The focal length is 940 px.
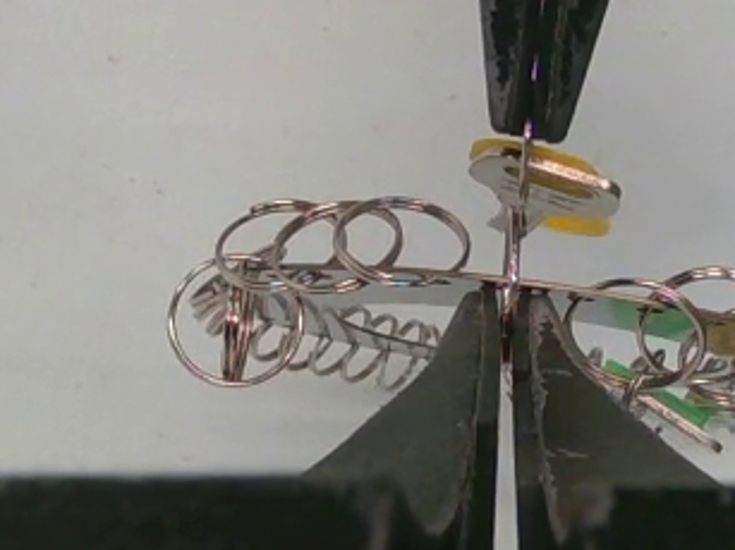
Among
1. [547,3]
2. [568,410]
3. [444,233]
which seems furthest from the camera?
[444,233]

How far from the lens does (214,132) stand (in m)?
0.43

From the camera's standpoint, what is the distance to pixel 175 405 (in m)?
0.40

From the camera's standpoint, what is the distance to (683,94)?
0.36 meters

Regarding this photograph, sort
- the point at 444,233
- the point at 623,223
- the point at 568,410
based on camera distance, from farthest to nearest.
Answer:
1. the point at 444,233
2. the point at 623,223
3. the point at 568,410

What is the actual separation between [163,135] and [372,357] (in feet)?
0.48

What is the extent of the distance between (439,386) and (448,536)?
61mm

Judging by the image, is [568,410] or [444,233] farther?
[444,233]

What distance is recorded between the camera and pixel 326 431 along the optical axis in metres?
0.37

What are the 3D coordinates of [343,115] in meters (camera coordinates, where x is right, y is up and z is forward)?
(-0.009, 0.069, 0.406)

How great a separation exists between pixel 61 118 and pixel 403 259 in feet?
0.62

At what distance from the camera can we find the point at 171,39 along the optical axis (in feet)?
1.47

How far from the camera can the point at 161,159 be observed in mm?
433

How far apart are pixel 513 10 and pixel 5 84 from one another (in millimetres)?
404

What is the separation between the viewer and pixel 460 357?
115mm

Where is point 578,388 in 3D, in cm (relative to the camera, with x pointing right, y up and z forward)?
(2.3, -1.3, 10.2)

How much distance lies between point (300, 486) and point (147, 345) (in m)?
0.39

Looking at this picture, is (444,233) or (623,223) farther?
(444,233)

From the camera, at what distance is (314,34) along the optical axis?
0.42m

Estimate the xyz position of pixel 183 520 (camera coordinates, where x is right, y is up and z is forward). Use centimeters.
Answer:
(-0.7, -0.9, 3.7)

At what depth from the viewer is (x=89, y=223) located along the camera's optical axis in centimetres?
43.8

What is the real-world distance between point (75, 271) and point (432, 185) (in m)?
0.16
